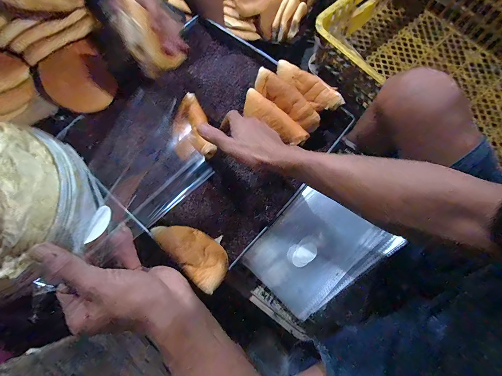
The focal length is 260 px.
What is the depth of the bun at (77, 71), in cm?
52.4
